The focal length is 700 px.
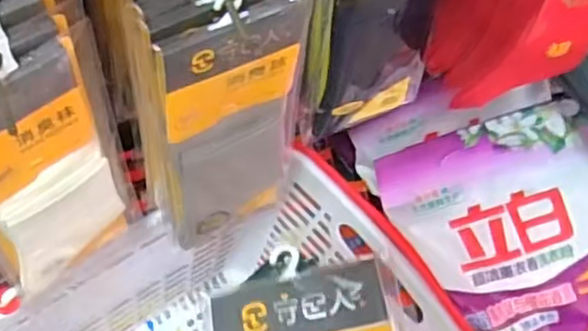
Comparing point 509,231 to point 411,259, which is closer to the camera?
point 411,259

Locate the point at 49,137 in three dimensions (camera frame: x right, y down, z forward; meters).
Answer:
(-0.144, -0.017, 0.402)

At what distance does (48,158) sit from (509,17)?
323mm

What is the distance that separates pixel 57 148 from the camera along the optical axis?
0.41 meters

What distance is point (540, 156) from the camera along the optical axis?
2.712 ft

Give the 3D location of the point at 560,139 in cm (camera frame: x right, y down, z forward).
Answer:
(30.3, -2.9, 83.2)

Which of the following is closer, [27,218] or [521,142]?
[27,218]

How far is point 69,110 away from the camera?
40.1 cm

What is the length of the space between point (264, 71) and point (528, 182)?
491 mm

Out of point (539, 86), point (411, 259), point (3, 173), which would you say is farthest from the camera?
point (539, 86)

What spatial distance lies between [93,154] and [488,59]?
29.3 centimetres

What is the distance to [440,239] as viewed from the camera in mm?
785

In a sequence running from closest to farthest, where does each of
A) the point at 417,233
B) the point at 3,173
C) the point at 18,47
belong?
the point at 18,47 → the point at 3,173 → the point at 417,233

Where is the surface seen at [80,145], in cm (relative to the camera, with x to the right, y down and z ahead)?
(-13.3, -1.3, 42.8)

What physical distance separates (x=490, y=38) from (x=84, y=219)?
317 millimetres

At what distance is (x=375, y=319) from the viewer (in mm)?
345

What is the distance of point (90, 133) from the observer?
1.412ft

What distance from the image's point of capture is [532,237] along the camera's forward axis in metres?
0.81

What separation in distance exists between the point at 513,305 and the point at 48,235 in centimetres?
54.2

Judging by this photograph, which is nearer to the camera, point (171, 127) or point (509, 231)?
point (171, 127)

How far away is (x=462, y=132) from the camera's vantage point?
0.82 meters

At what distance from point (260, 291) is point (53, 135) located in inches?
6.07

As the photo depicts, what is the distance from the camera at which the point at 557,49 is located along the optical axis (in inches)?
20.85
